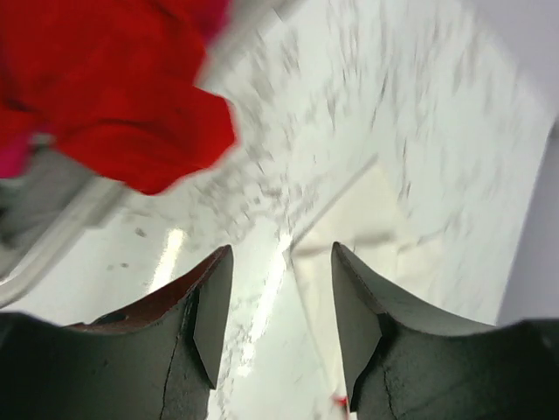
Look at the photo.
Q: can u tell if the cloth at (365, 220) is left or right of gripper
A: right
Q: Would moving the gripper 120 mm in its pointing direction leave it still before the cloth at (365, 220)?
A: Yes
